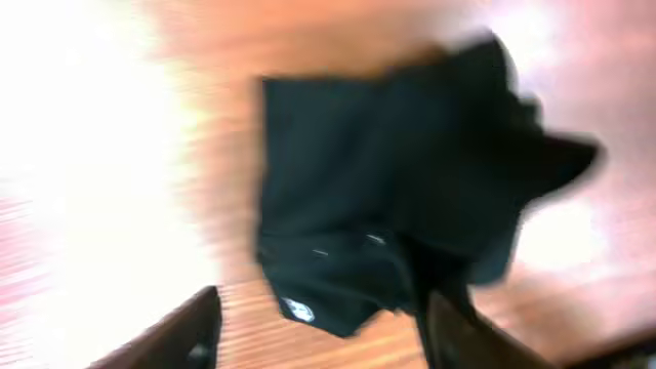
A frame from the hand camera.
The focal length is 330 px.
By how much, and which way, is the garment @ (380, 195) off to the side of the gripper?
Answer:
right by 37 mm
How far is the garment @ (380, 195) in front of your fingers, counting only the direction they point?
Answer:
140 mm
